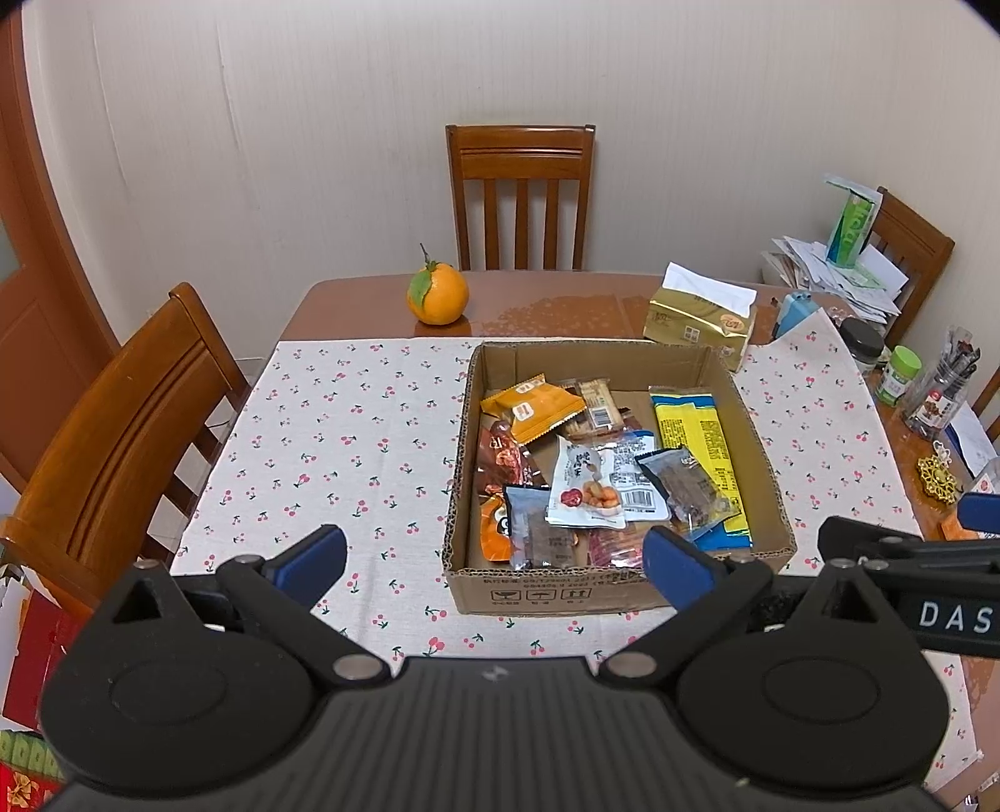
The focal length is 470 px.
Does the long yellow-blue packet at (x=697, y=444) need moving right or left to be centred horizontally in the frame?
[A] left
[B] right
A
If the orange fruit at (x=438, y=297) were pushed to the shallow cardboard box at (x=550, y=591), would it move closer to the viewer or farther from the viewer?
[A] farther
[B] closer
B
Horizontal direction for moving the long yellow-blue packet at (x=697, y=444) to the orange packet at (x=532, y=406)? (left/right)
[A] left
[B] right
A
